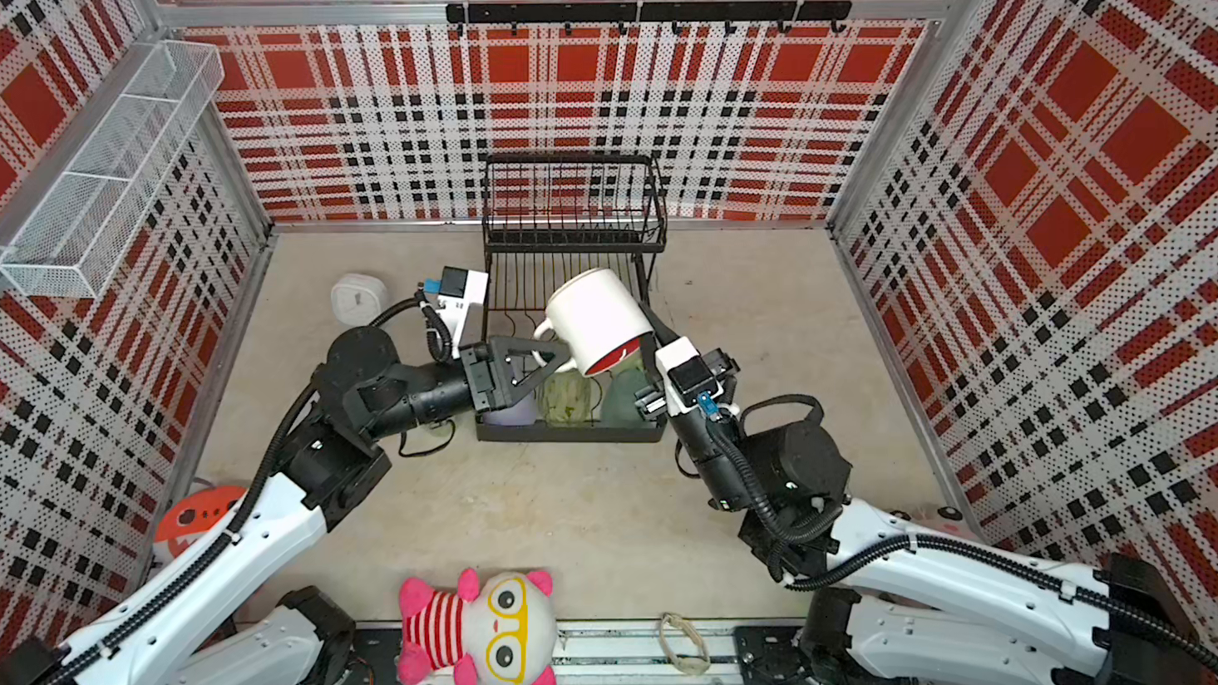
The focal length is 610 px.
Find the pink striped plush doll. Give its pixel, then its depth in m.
(505, 634), 0.703 m
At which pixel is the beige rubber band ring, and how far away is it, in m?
(689, 666), 0.730 m
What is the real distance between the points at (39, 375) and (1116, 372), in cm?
123.8
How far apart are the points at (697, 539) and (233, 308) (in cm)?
91.0
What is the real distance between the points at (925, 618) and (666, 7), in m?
0.823
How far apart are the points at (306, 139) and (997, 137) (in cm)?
110.7
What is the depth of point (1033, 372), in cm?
79.9
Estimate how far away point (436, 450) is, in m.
0.607
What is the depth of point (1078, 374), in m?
0.737
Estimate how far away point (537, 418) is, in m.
0.930
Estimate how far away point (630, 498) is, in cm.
88.4
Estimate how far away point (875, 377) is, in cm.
102.1
